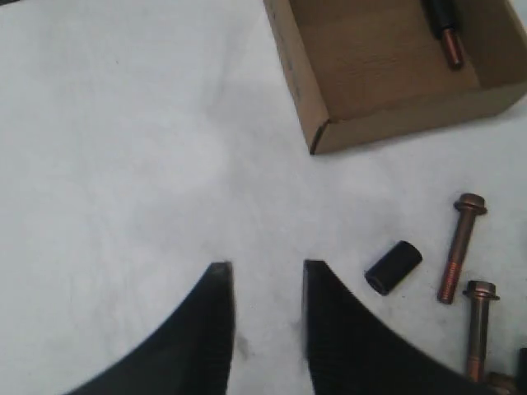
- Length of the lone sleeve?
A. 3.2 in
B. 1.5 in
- B
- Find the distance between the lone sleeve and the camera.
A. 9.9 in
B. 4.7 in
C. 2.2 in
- A
